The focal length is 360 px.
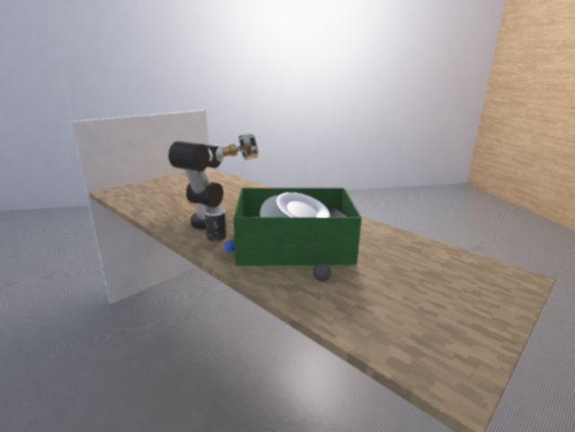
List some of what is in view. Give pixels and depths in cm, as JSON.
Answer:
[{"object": "jar", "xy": [252, 145], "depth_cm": 161.7}, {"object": "plate", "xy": [301, 205], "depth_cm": 128.0}, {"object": "ball", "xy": [322, 272], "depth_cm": 105.8}, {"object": "can", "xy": [216, 224], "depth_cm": 129.7}]

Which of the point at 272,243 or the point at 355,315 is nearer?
the point at 355,315

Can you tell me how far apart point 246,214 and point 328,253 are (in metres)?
0.41

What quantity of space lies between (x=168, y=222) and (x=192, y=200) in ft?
0.55

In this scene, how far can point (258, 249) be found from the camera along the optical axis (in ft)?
3.77

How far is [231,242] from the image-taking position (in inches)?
48.57

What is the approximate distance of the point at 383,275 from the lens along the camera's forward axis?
1124mm

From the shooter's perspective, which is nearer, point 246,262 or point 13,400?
point 246,262

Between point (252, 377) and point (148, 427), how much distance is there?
44.5 centimetres

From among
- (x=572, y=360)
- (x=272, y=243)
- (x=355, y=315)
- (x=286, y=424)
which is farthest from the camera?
(x=572, y=360)

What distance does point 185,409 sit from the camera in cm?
144.2

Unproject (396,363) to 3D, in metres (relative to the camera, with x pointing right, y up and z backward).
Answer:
(0.242, -0.325, -0.792)

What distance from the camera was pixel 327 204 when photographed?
141.4 centimetres

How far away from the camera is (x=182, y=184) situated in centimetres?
196.7

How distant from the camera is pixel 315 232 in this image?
113.3 cm

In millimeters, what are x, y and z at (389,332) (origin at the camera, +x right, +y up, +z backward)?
(252, -287, -883)

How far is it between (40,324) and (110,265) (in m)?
0.45

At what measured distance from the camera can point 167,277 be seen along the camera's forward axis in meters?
2.30
